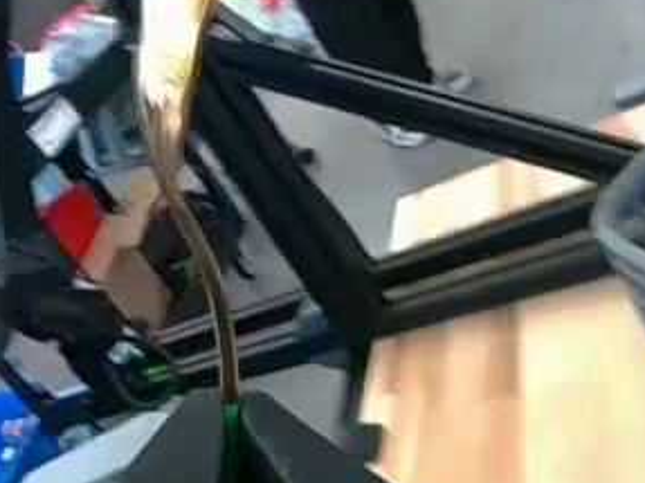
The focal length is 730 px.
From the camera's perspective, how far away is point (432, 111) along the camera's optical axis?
429mm

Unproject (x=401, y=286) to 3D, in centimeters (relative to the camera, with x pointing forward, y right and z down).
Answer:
(55.3, 5.4, 3.3)

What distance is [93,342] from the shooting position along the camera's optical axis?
23.98 inches

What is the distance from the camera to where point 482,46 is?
2.904m

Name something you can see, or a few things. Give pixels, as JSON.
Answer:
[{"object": "green-handled utensil", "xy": [201, 234]}]

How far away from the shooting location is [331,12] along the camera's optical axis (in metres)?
2.193

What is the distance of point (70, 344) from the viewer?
0.600 m

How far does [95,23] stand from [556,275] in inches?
68.95

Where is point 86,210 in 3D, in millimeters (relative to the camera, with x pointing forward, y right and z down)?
(1952, -648, -90)

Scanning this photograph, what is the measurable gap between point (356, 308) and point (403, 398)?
0.253 ft

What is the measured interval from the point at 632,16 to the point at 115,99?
61.26 inches

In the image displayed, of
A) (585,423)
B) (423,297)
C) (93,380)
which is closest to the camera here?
(585,423)

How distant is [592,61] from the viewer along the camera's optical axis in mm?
2355

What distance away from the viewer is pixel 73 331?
59.0cm

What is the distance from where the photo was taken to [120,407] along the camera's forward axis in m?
0.627

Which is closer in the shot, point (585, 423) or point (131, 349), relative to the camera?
point (585, 423)

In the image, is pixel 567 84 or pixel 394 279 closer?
pixel 394 279

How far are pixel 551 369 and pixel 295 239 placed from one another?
0.168m
